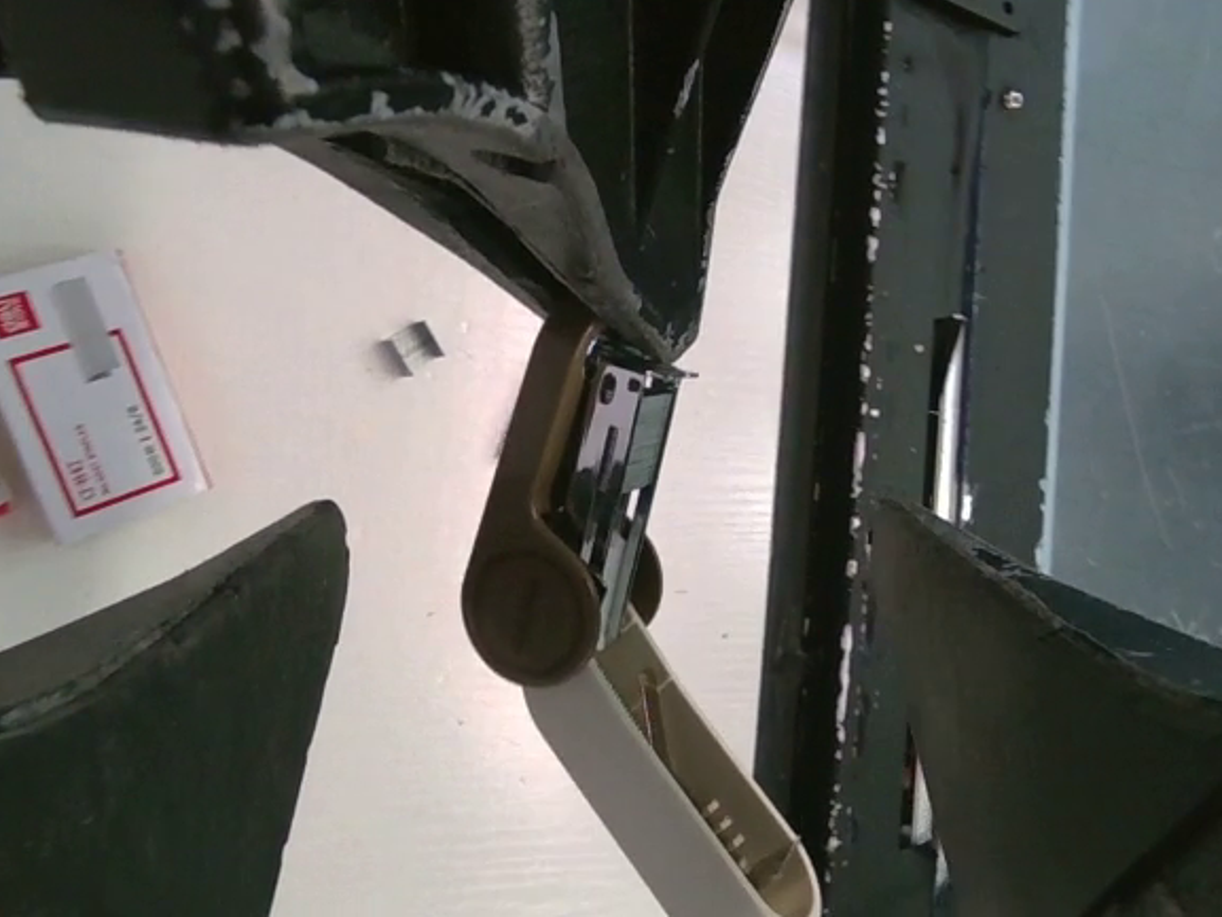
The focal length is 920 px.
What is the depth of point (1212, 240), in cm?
50.7
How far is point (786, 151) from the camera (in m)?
0.36
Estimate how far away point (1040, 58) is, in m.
0.43
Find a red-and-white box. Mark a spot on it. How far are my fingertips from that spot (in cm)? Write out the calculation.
Where the fingertips would meet: pixel (608, 522), depth ≈ 14.9 cm
Red-and-white box: pixel (56, 325), depth ≈ 22.9 cm
Forward = object depth - fingertip depth = 22.9 - 14.9 = 8.0 cm
Right of the fingertips ≈ -14.1 cm
Down from the fingertips ≈ -4.0 cm
Total distance = √(forward² + right² + down²) = √(8.0² + (-14.1)² + (-4.0)²) = 16.7 cm
